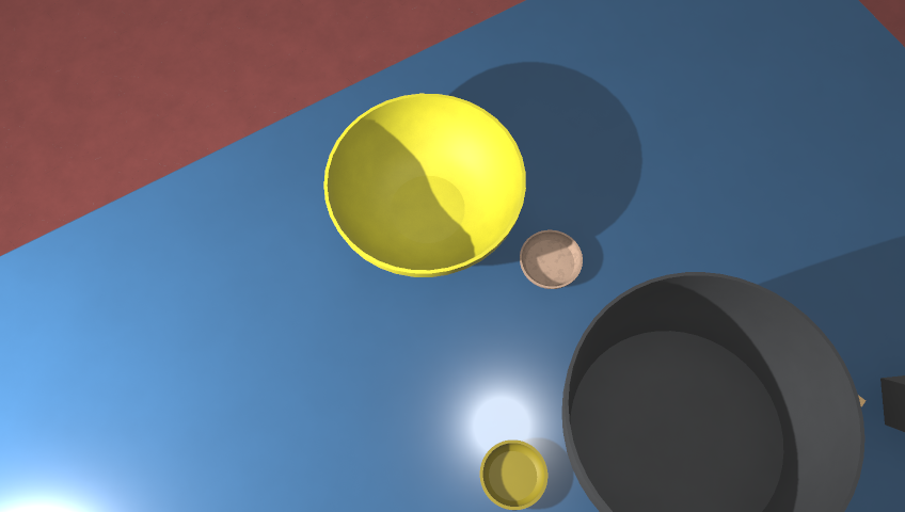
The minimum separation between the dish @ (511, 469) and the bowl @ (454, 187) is 0.145 m.
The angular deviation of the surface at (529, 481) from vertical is 89°.
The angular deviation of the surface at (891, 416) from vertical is 0°.
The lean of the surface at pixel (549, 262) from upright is 90°.
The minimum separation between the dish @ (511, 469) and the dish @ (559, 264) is 0.137 m.
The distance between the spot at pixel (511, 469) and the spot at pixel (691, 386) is 0.170 m.
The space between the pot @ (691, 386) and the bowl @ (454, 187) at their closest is 0.105 m.
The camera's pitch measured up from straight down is 22°.
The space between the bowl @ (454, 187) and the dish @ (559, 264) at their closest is 0.026 m.
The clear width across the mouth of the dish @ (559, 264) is 0.053 m.
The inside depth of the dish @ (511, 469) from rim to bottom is 0.010 m.
